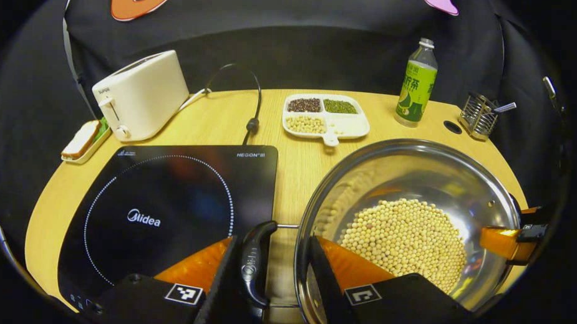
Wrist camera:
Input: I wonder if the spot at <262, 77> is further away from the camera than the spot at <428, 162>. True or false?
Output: True.
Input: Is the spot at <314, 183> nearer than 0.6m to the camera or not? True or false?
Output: True.
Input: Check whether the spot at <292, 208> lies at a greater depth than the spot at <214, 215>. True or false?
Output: True.
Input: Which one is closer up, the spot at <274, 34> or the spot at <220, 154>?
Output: The spot at <220, 154>.
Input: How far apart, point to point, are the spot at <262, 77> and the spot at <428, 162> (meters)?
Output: 0.479m.
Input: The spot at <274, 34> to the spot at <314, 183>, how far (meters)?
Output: 0.441m.
